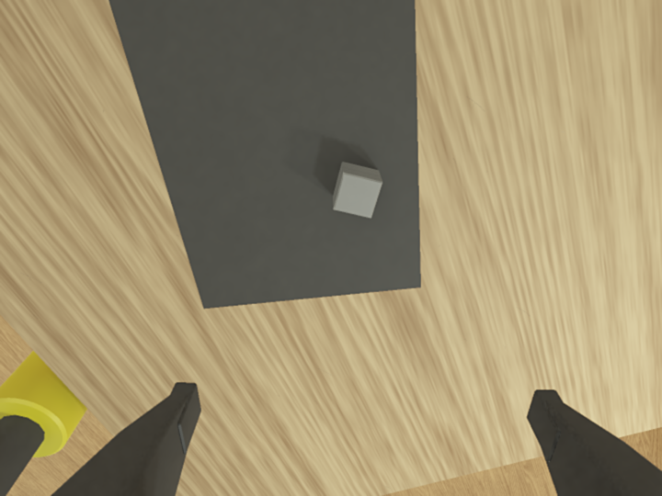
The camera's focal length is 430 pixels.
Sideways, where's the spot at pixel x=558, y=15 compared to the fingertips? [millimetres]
right: 141

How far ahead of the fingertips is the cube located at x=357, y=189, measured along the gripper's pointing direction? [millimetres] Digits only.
204

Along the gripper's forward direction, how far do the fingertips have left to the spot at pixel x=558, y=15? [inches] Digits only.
9.3

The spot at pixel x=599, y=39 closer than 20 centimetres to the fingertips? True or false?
false

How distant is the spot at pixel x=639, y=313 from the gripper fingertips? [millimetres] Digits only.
394

